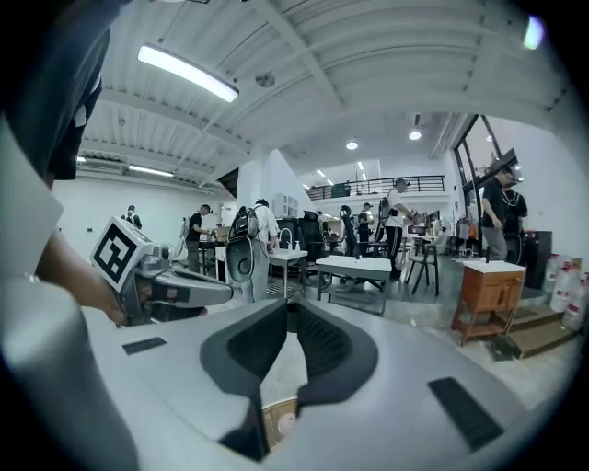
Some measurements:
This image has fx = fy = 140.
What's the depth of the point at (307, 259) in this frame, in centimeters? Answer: 200.1 centimeters or so.
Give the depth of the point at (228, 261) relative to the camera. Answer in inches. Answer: Somewhere near 57.4 inches.
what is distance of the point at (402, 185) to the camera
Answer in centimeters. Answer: It's 198.9 centimeters away.
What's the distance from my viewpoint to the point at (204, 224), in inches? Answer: I'd say 190.8 inches.
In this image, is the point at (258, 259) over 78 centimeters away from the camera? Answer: Yep.
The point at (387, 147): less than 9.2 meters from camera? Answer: Yep.
